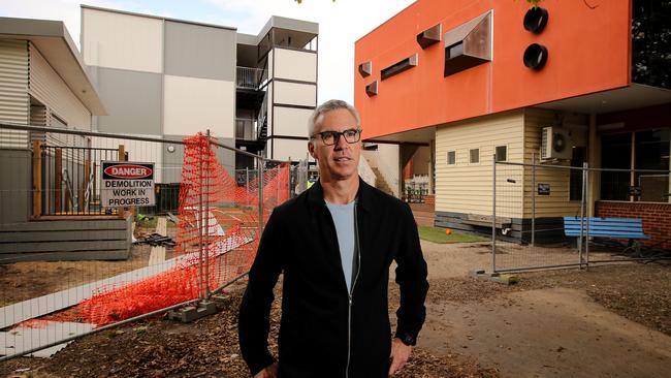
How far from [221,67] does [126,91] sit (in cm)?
579

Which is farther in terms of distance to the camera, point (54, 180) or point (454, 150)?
point (454, 150)

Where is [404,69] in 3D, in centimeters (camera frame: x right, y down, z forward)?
(283, -492, 1708)

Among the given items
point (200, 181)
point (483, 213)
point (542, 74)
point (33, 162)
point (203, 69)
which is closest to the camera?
point (200, 181)

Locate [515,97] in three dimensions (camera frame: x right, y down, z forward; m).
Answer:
(5.25, -2.66, 12.06)

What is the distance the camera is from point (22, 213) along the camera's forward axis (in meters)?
6.32

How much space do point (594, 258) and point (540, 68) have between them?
516 cm

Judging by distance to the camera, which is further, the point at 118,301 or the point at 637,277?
the point at 637,277

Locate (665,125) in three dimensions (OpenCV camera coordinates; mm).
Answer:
(8764, -1687, 11008)

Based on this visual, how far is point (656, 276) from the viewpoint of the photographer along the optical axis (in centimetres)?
835

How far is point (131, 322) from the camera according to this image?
5141 millimetres

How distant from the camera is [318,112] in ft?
6.05

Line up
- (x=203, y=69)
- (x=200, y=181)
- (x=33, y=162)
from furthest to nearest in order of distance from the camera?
1. (x=203, y=69)
2. (x=33, y=162)
3. (x=200, y=181)

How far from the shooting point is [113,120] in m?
23.6

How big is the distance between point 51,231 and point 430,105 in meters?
12.6

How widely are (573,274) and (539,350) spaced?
478 centimetres

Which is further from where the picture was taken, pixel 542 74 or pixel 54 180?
pixel 542 74

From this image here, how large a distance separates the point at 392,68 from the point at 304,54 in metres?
13.0

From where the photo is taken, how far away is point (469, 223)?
48.0 feet

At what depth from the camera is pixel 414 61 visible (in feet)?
53.7

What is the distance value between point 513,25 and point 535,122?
2.92 metres

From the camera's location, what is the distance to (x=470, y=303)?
21.0 feet

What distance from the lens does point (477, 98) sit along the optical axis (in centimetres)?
1345
